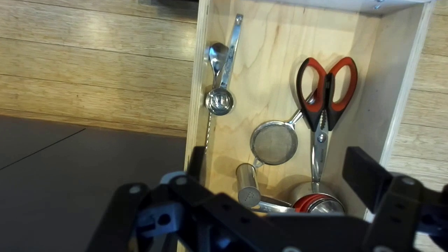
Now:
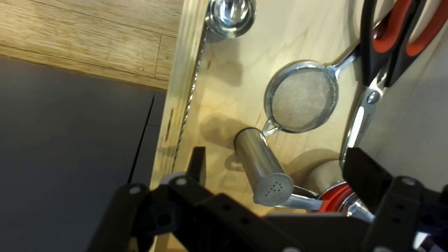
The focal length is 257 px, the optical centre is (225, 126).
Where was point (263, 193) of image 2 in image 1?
[243, 199]
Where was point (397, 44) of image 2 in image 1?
[324, 105]
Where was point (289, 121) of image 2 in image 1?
[269, 157]
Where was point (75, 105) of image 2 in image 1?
[143, 157]
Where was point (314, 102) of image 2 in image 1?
[283, 144]
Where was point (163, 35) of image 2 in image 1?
hidden
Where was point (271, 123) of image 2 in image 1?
[257, 159]
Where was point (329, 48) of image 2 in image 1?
[285, 112]
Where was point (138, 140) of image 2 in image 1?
hidden
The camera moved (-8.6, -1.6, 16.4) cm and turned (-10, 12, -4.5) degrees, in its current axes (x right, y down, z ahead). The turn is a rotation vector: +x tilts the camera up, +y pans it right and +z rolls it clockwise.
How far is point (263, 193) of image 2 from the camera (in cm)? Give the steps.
In image 1: (243, 199)
Lens distortion: small
Without the rotation = (243, 199) rotated by (10, -12, 4.5) degrees = (185, 152)
Shift in x = 185 - 263 = -78 px
Pixels from centre = 185 - 225 = -40 px
Depth = (focal length × move right - pixels from centre × move ahead) / shift = (257 × (-8.6) - (-40) × 16.4) / (-78) = (-2210.2 - (-656)) / (-78) = -1554.2 / (-78) = 19.9 cm
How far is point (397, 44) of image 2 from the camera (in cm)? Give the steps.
In image 1: (324, 105)
Lens distortion: small
Without the rotation = (324, 105) rotated by (10, -12, 4.5) degrees = (271, 67)
Shift in x = 271 - 397 = -126 px
Pixels from centre = 271 - 225 = 46 px
Depth = (focal length × move right - pixels from centre × move ahead) / shift = (257 × (-8.6) - 46 × 16.4) / (-126) = (-2210.2 - 754.4) / (-126) = -2964.6 / (-126) = 23.5 cm
